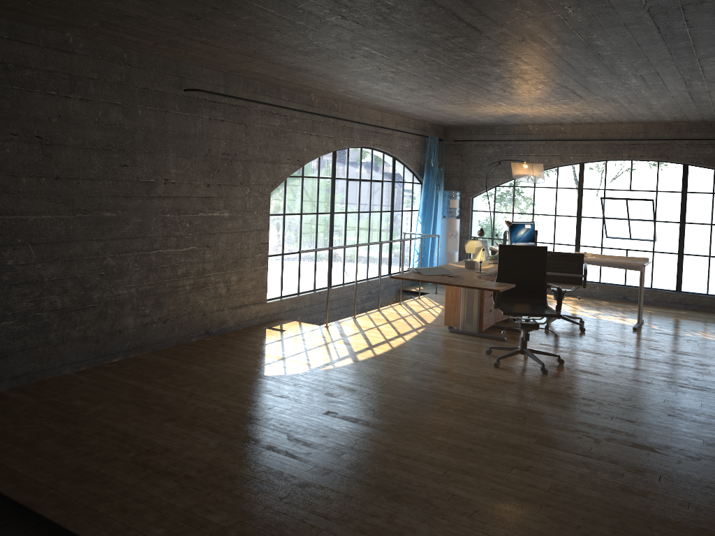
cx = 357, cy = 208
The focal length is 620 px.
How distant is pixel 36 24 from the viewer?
167 inches

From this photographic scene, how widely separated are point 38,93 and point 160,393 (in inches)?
89.3

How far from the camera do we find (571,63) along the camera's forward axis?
15.9ft

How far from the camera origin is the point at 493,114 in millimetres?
8271

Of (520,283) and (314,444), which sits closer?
(314,444)

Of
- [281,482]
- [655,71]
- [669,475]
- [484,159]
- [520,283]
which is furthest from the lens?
[484,159]

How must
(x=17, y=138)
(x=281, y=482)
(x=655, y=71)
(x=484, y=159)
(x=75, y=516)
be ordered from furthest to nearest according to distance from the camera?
(x=484, y=159), (x=655, y=71), (x=17, y=138), (x=281, y=482), (x=75, y=516)

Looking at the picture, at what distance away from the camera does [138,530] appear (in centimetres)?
260

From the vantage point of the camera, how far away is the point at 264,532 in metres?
2.62

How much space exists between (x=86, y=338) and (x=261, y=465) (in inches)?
87.0

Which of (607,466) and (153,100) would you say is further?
(153,100)

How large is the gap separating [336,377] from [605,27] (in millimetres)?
3108

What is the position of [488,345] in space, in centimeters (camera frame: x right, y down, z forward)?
(126, 133, 594)

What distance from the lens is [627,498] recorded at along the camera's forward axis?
3.04 metres

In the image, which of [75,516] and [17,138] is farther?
[17,138]

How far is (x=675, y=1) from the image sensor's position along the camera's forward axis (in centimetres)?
320

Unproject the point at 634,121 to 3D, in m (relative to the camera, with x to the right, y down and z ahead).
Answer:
(3.78, -1.18, 8.43)

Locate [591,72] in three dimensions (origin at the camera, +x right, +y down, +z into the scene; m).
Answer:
(1.97, -1.14, 5.17)

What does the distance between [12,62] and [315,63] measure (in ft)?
7.42

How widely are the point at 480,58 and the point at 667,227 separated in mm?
16788

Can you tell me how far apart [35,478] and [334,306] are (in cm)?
481

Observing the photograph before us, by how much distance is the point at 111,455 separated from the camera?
3.30 metres

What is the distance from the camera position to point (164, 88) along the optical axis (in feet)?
17.2
